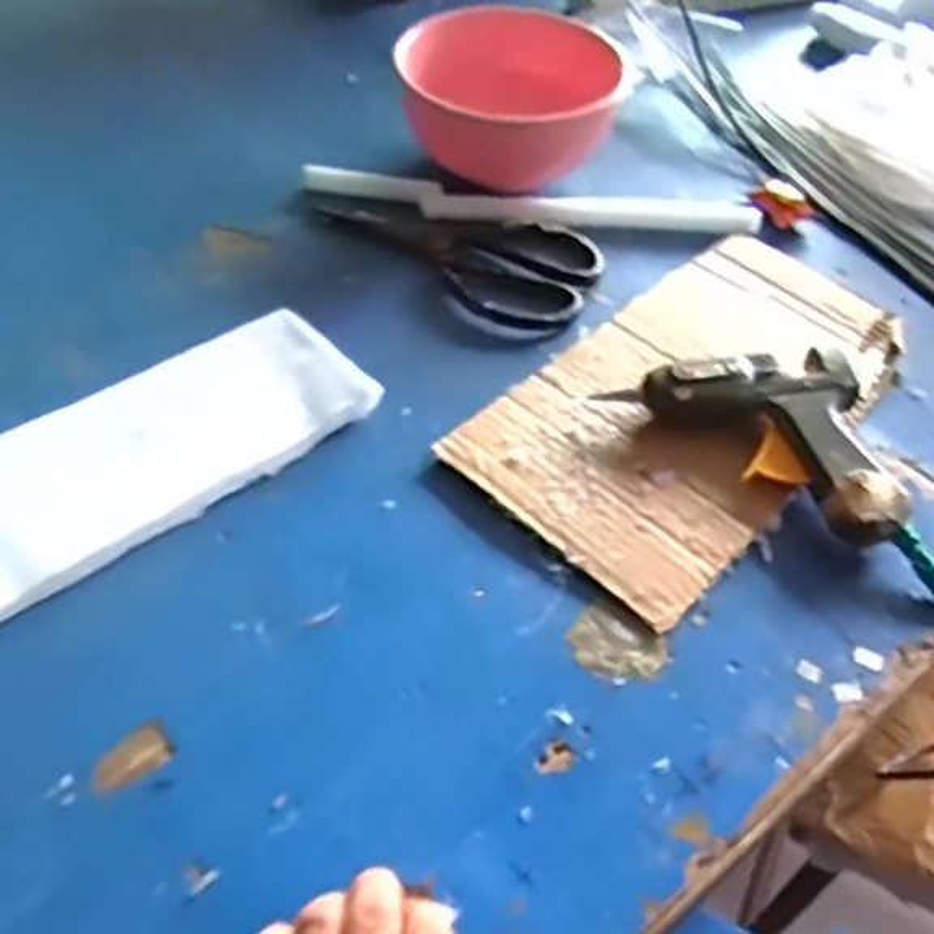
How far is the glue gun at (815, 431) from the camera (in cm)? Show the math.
Edges: (646, 372), (908, 518)
Actual size across the view ≈ 15.4 cm
Size in the image = sqrt((908 - 646)^2 + (518 - 372)^2) = 300 px
Focal length ≈ 950 px
Depth = focal length * actual size / size in the image = 950 * 15.4 / 300 = 48.8 cm
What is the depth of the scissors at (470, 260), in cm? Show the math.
Edges: (323, 214), (593, 242)
Actual size across the view ≈ 17.2 cm
Size in the image = sqrt((593 - 323)^2 + (242 - 214)^2) = 271 px
Depth = focal length * actual size / size in the image = 950 * 17.2 / 271 = 60.3 cm
